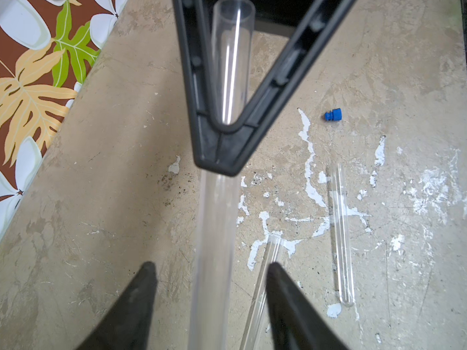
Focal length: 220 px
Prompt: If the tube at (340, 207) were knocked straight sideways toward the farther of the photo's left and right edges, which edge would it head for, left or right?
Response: left

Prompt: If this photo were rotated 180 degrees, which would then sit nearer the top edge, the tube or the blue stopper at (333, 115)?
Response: the tube

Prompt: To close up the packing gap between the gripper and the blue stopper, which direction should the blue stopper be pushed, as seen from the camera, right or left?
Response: left

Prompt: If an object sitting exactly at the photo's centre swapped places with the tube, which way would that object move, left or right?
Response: right

